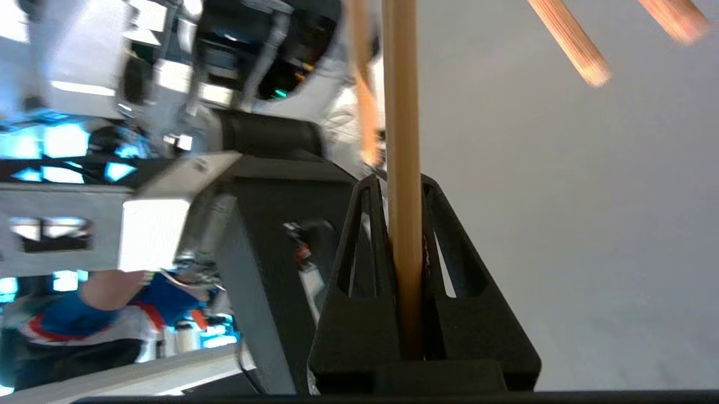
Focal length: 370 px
Operator: Depth-wise, pixel [207, 151] or pixel [141, 92]: which comes first?
(A) pixel [207, 151] (B) pixel [141, 92]
Robot: B
Operator: Report the depth value at pixel [90, 182].
(A) 0.600 meters (B) 0.314 meters (C) 1.148 meters (D) 2.196 meters
Robot: B
Operator: What's the range from the camera to pixel [180, 257]?
(A) 0.442 meters (B) 0.778 meters
Robot: A
Operator: Please determine how far apart pixel [207, 151] and pixel [180, 257] are.
(A) 0.245 meters (B) 0.135 meters
Robot: B
Operator: How far is pixel [141, 92] located from pixel [90, 182]?
(A) 0.107 meters (B) 0.150 meters
Robot: A
